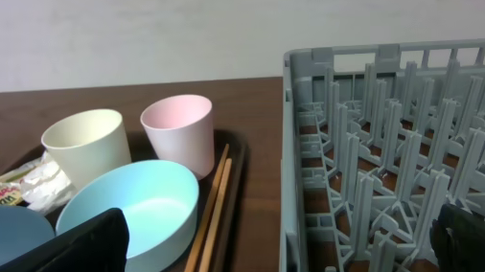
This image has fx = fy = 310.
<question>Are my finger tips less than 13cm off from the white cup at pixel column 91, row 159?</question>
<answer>no</answer>
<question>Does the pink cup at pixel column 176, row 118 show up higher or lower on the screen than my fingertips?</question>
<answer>higher</answer>
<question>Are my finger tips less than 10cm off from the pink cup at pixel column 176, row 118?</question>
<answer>no</answer>
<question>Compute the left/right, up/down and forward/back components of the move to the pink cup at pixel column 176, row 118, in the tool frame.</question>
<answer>12.1cm left, 8.3cm down, 27.1cm forward</answer>
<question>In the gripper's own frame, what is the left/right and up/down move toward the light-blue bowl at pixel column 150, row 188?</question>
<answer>13.6cm left, 13.5cm down</answer>
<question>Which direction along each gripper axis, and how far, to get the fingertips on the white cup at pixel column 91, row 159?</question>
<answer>18.4cm left, 9.2cm down, 19.1cm forward</answer>
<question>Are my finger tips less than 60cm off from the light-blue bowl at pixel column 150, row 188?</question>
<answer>yes</answer>
